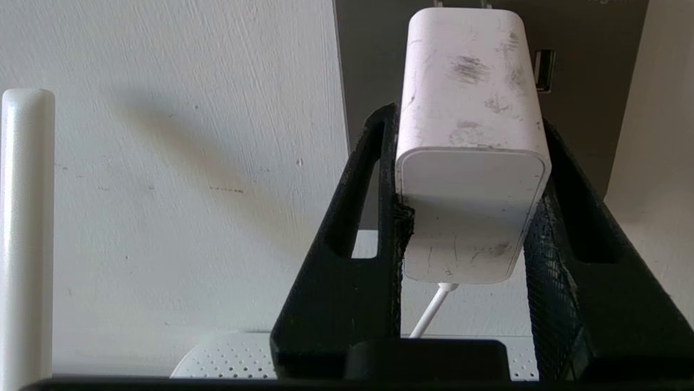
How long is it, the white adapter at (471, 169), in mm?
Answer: The longest side of the white adapter at (471, 169) is approximately 67 millimeters.
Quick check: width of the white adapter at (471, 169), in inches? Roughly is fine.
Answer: The white adapter at (471, 169) is approximately 1 inch in width.
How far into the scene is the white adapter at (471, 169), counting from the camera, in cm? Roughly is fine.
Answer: Relative to the camera, the white adapter at (471, 169) sits at a depth of 9 centimeters.
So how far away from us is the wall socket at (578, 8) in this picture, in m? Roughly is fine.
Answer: Seen from the camera, the wall socket at (578, 8) lies at a depth of 0.12 meters.
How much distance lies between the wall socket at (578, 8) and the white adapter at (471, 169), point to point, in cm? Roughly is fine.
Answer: The segment joining the wall socket at (578, 8) and the white adapter at (471, 169) has a length of 6 centimeters.
